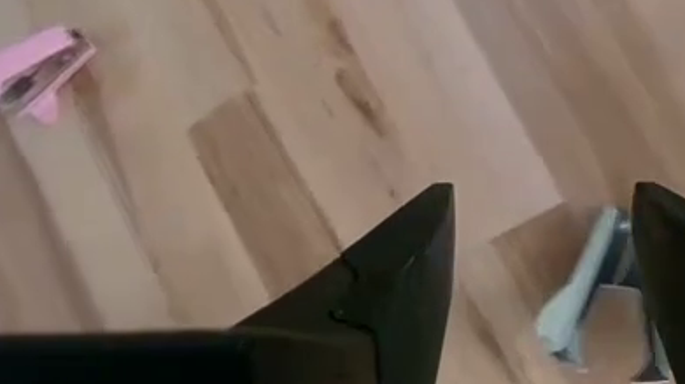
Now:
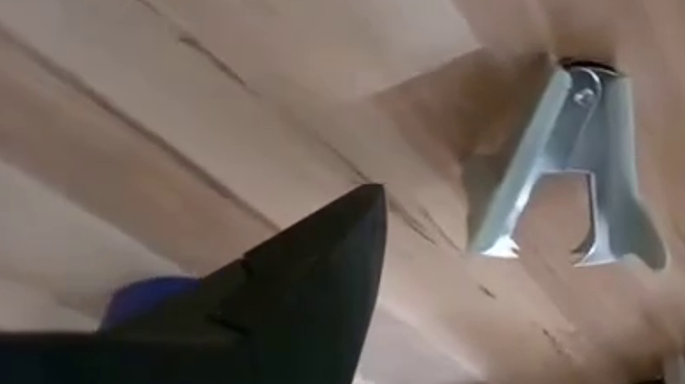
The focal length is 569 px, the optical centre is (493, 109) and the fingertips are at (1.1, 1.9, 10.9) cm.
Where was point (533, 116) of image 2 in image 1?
[590, 238]
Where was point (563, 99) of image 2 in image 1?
[611, 225]
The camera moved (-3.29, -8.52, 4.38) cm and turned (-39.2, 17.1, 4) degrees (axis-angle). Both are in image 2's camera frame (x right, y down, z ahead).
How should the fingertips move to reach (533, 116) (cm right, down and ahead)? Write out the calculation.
Match in image 1: (590, 238)
Lens distortion: small
Corrected for the turn = (590, 238) rotated by (39.2, -17.1, -4) degrees = (407, -178)
Disparity in y = -178 - 116 = -294 px
Pixels from centre = -178 - 109 = -287 px
Depth = (focal length × move down - pixels from centre × move ahead) / disparity = (569 × (-8.52) - (-287) × 4.38) / (-294) = (-4847.88 - (-1257.06)) / (-294) = -3590.82 / (-294) = 12.2 cm
Right of the camera = (x - centre x) × depth / focal length = (533 - 493) × 12.2 / 569 = 0.9 cm
Down from the camera = (y - centre y) × depth / focal length = (116 - 109) × 12.2 / 569 = 0.2 cm
From the fingertips = (right, down, depth) - fingertips = (0.9, 0.2, 12.2) - (1.1, 1.9, 10.9) = (-0.2, -1.7, 1.3) cm
Would the fingertips close on that exact spot? no
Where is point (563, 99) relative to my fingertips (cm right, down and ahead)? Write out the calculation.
Match in image 1: (611, 225)
Lens distortion: small
Corrected for the turn = (611, 225) rotated by (39.2, -17.1, -4) degrees = (429, -194)
Disparity in y = -194 - 99 = -293 px
Pixels from centre = -194 - 109 = -303 px
Depth = (focal length × move down - pixels from centre × move ahead) / disparity = (569 × (-8.52) - (-303) × 4.38) / (-293) = (-4847.88 - (-1327.14)) / (-293) = -3520.74 / (-293) = 12.0 cm
Right of the camera = (x - centre x) × depth / focal length = (563 - 493) × 12.0 / 569 = 1.5 cm
Down from the camera = (y - centre y) × depth / focal length = (99 - 109) × 12.0 / 569 = -0.2 cm
From the fingertips = (right, down, depth) - fingertips = (1.5, -0.2, 12.0) - (1.1, 1.9, 10.9) = (0.4, -2.1, 1.1) cm
Would the fingertips close on that exact spot? no
